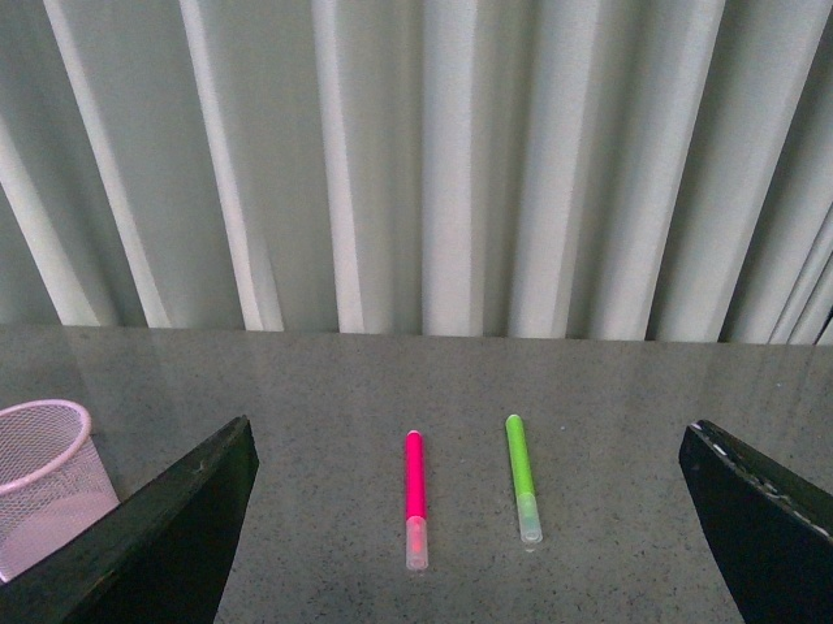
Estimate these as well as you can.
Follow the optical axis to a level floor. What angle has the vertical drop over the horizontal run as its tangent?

28 degrees

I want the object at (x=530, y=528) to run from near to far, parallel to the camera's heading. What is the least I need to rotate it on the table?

3 degrees

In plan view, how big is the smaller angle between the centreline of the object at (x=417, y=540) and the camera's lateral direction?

88 degrees

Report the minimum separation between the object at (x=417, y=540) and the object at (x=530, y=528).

70 mm

